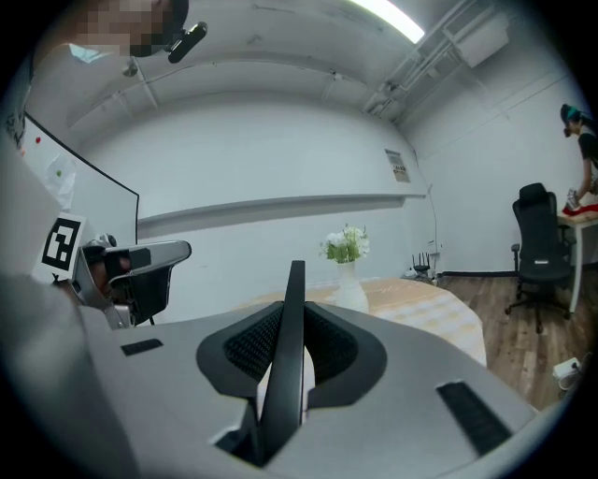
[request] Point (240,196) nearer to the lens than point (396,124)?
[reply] Yes
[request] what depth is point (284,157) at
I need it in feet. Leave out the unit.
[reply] 4.2
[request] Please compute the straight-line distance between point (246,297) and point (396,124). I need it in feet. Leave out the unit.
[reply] 12.0
